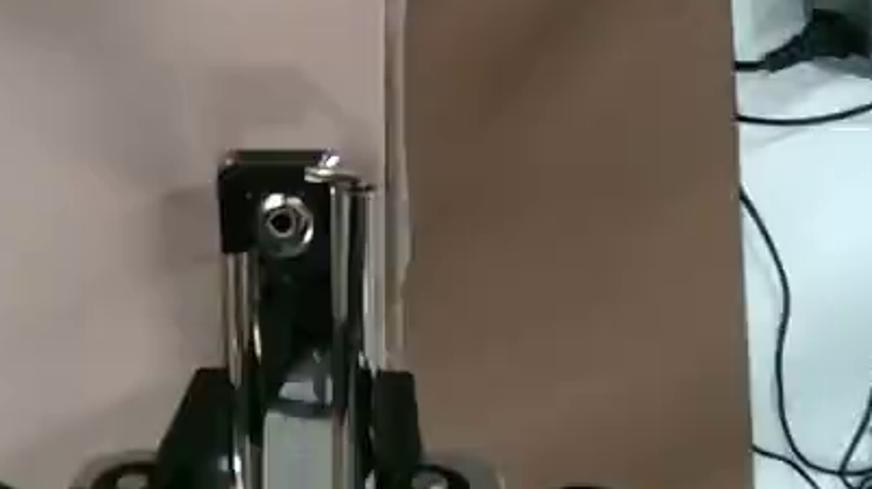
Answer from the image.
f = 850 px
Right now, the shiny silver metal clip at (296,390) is 1.4 centimeters from the gripper tips.
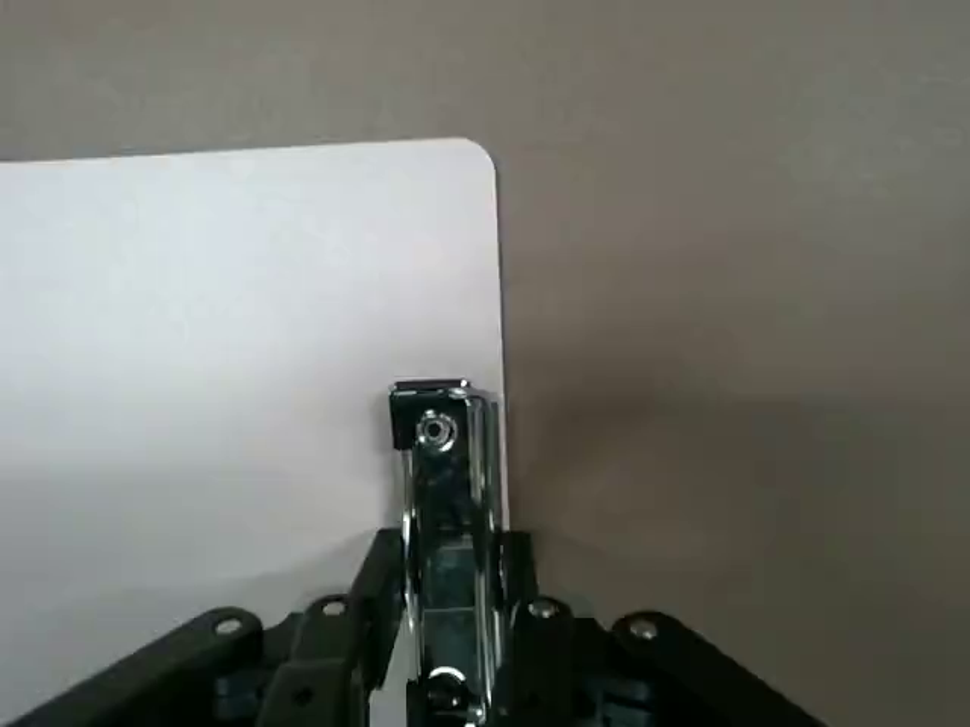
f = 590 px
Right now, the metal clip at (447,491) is 2.6 centimeters from the gripper tips.
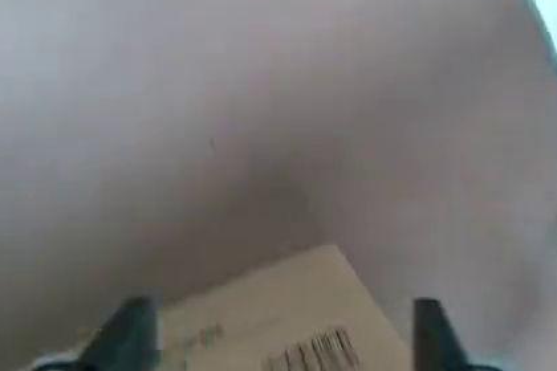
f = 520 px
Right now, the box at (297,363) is 16.6 centimeters from the gripper tips.
